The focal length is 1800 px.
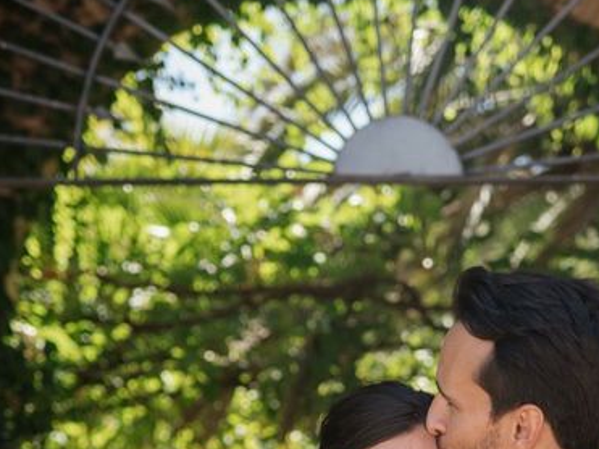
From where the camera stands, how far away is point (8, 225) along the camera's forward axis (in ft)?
23.3

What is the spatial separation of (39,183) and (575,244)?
24.8ft

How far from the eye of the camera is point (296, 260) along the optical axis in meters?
10.9

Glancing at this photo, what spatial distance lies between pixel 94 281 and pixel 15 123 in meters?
5.15

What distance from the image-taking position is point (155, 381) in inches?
504

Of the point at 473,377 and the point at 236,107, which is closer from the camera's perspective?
the point at 473,377

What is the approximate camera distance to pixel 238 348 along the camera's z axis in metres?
12.6

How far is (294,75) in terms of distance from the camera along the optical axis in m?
15.2

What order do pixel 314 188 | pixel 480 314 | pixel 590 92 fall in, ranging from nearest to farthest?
pixel 480 314 → pixel 590 92 → pixel 314 188

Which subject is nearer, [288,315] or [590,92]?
[590,92]

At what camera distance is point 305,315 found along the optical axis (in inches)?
449

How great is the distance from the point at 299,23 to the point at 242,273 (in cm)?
327

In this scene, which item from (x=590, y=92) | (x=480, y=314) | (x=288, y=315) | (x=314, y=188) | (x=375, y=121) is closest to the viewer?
(x=480, y=314)

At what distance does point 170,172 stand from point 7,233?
275 inches

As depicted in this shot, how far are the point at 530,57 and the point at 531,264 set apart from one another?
178cm

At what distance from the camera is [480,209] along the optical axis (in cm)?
1172

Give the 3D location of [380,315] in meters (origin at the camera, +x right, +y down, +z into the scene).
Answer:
(0.49, 0.55, 10.94)

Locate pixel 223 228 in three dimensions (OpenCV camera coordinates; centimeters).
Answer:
(-50, 3, 1205)

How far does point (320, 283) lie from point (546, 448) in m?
8.35

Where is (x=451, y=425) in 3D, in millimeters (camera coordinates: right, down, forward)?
(246, 327, 2925)

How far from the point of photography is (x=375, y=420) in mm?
3550

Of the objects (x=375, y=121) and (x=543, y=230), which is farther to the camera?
(x=543, y=230)

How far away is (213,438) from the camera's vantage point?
50.9 feet
